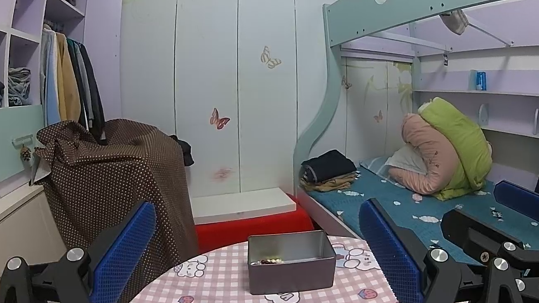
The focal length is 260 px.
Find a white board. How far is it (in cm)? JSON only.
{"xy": [265, 7], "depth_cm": 160.3}
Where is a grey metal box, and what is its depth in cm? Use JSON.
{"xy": [307, 254], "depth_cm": 46.1}
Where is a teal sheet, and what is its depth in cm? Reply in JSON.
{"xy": [421, 217], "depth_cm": 104.0}
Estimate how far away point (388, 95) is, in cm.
190.5
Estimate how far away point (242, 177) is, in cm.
170.3
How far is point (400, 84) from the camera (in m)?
1.928
